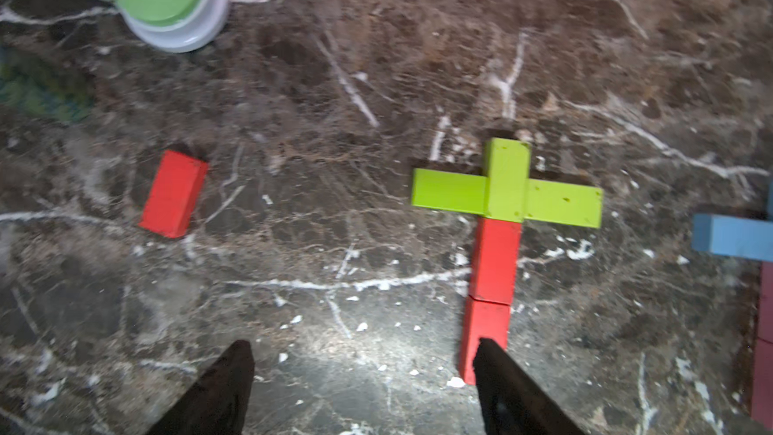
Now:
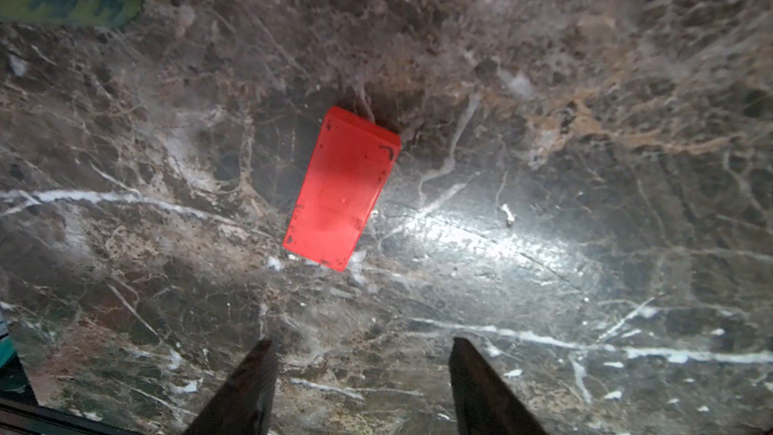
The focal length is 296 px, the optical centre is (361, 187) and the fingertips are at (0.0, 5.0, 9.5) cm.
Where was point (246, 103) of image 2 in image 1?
[133, 153]
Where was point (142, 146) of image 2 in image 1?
[70, 181]
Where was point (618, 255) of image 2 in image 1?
[327, 218]
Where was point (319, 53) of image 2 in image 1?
[170, 129]
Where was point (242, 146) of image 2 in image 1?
[128, 175]
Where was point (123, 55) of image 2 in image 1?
[73, 134]
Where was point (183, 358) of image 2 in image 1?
[53, 357]
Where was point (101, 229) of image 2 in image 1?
[24, 239]
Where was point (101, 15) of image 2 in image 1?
[68, 113]
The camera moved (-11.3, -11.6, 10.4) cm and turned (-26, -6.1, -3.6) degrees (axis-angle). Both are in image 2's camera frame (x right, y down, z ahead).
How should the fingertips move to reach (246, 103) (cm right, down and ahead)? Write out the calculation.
Match in image 1: (133, 153)
Lens distortion: small
With the camera's turn undone = (133, 153) rotated by (26, 6.1, 3.6) degrees = (152, -9)
Disparity in y = -9 - 103 = -112 px
Pixels from centre = -9 - 187 = -196 px
Depth = (focal length · move down - pixels from centre · move ahead) / disparity = (296 · (-11.6) - (-196) · 10.4) / (-112) = (-3433.6 - (-2038.4)) / (-112) = -1395.2 / (-112) = 12.5 cm
Right of the camera ≈ -4.8 cm
Down from the camera ≈ -3.3 cm
From the fingertips = (right, down, depth) - fingertips = (-4.8, -3.3, 12.5) - (0.0, 5.0, 9.5) = (-4.8, -8.3, 3.0) cm
Between the fingers? no
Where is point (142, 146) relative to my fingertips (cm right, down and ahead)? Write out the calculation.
Match in image 1: (70, 181)
Lens distortion: small
With the camera's turn undone = (70, 181) rotated by (26, 6.1, 3.6) degrees = (99, 24)
Disparity in y = 24 - 146 = -122 px
Pixels from centre = 24 - 187 = -163 px
Depth = (focal length · move down - pixels from centre · move ahead) / disparity = (296 · (-11.6) - (-163) · 10.4) / (-122) = (-3433.6 - (-1695.2)) / (-122) = -1738.4 / (-122) = 14.2 cm
Right of the camera ≈ -10.5 cm
Down from the camera ≈ -1.8 cm
From the fingertips = (right, down, depth) - fingertips = (-10.5, -1.8, 14.2) - (0.0, 5.0, 9.5) = (-10.5, -6.8, 4.7) cm
Between the fingers? no
